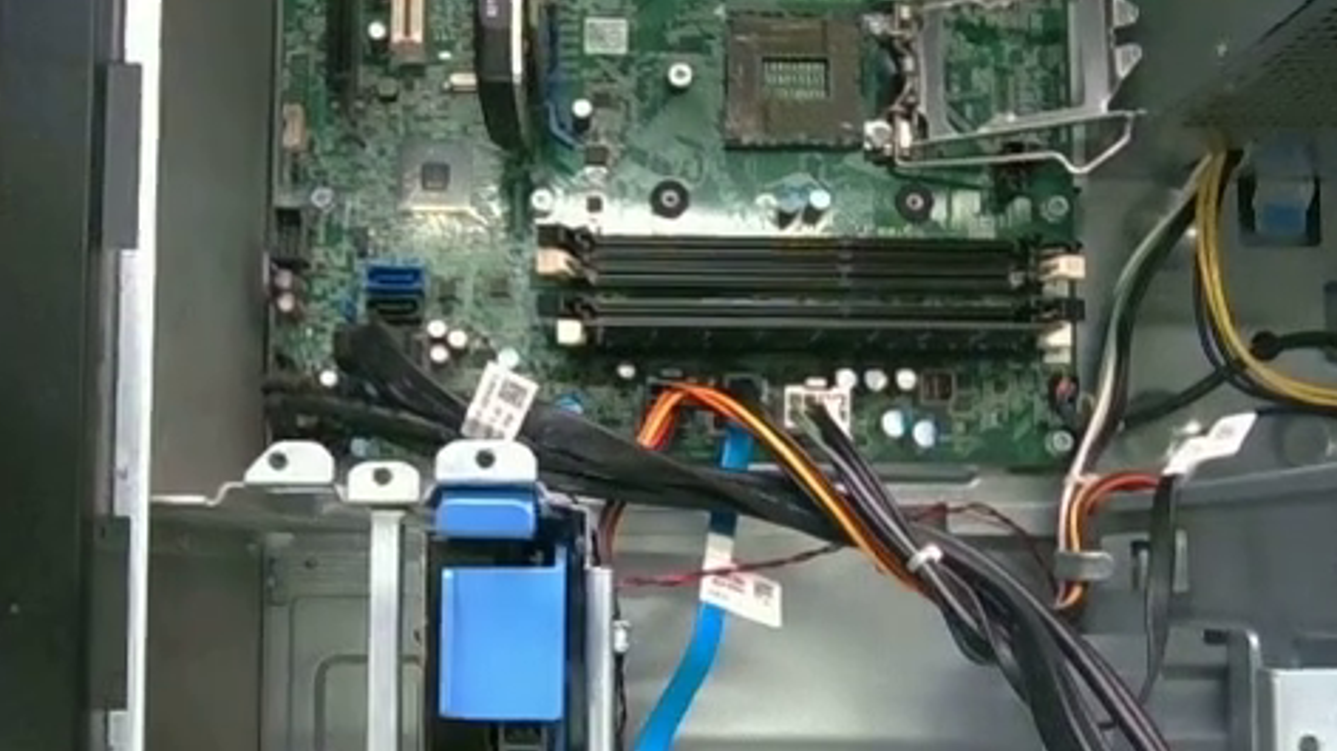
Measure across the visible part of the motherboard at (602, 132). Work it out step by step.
Physical span ≈ 23.6 cm
Edges: (280, 123), (1064, 145)
Span in the image = √((1064 − 280)² + (145 − 123)²) = 784 px
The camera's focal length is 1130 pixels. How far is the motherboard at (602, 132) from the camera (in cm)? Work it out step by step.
Depth = focal length × physical span ÷ span in the image = 1130 × 23.6 ÷ 784 = 34.0 cm
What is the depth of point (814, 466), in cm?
28.6
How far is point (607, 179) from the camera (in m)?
0.342
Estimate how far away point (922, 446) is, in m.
0.338
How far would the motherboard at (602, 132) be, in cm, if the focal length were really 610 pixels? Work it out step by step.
Depth = focal length × physical span ÷ span in the image = 610 × 23.6 ÷ 784 = 18.4 cm
